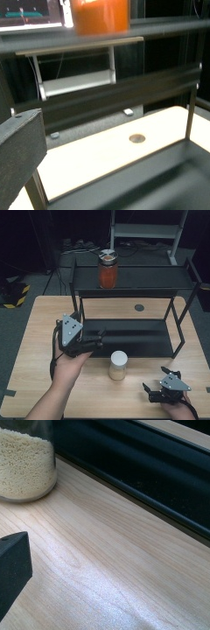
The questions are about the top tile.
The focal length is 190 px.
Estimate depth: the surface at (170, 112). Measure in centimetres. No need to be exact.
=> About 55 centimetres
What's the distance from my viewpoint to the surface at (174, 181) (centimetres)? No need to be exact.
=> About 33 centimetres
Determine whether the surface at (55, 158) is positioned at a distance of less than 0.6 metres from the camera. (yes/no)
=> Yes
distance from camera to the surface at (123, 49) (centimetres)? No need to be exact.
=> About 201 centimetres
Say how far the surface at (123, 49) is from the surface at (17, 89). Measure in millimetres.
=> About 1229 millimetres
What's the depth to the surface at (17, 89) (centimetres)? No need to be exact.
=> About 212 centimetres
